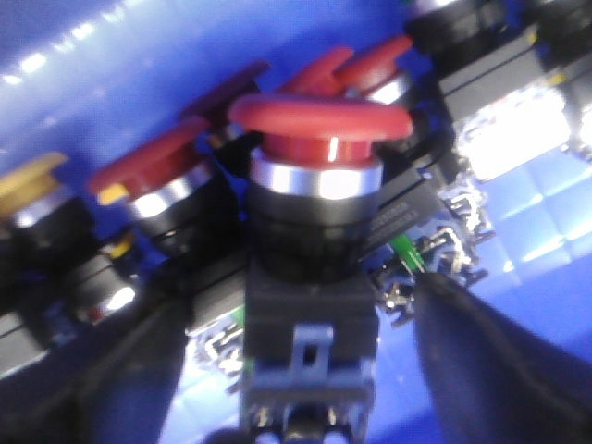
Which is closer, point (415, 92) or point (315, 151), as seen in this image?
point (315, 151)

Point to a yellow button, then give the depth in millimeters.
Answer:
[32,180], 152 millimeters

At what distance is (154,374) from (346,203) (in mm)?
53

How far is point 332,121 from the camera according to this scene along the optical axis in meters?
0.082

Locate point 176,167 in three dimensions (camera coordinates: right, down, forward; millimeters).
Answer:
(-33, -9, 123)

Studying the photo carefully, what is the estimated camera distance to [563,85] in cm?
15.0

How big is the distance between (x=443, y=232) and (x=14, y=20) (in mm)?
167

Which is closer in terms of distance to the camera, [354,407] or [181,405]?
[354,407]

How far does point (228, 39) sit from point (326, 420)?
134mm

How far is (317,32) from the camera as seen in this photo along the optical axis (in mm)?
172

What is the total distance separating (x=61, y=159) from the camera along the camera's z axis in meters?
0.159

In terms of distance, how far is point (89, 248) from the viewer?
0.531 feet

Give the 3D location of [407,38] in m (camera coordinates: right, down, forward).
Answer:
(0.036, -0.052, 0.147)

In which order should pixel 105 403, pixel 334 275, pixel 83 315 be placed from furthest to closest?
1. pixel 83 315
2. pixel 334 275
3. pixel 105 403

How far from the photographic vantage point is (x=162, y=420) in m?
0.100

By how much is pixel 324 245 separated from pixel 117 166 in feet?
0.196

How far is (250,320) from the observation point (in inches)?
3.66

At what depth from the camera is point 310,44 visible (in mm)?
173
